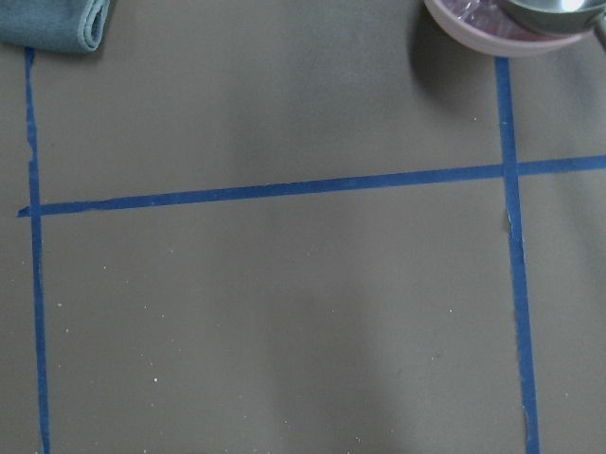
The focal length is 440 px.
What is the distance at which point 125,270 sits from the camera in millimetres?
375

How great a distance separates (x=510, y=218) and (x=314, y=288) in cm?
15.8

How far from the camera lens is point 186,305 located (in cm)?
36.6

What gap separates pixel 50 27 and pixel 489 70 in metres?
0.361

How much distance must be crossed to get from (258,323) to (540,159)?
25.1cm

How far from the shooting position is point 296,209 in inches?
13.89

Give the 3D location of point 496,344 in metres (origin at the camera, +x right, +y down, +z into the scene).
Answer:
(0.144, 0.090, 0.328)

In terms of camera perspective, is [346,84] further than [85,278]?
No

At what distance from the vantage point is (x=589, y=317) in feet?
1.046

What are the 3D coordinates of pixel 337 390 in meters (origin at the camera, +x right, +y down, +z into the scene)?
(0.026, 0.130, 0.346)

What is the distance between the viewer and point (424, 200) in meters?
0.338

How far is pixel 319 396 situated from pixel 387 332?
7.5 cm

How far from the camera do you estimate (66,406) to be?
1.252 feet

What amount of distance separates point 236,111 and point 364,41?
4.59 inches

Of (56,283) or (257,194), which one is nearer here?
(257,194)

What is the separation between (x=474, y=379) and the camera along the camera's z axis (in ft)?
1.083

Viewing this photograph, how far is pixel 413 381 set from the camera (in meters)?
0.337

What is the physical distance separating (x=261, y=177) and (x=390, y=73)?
13.1 cm

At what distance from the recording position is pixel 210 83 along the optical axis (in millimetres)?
365

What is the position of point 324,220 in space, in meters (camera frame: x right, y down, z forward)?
(0.016, -0.004, 0.349)

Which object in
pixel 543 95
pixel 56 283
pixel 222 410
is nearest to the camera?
pixel 543 95

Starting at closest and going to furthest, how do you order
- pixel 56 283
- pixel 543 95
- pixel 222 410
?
1. pixel 543 95
2. pixel 222 410
3. pixel 56 283
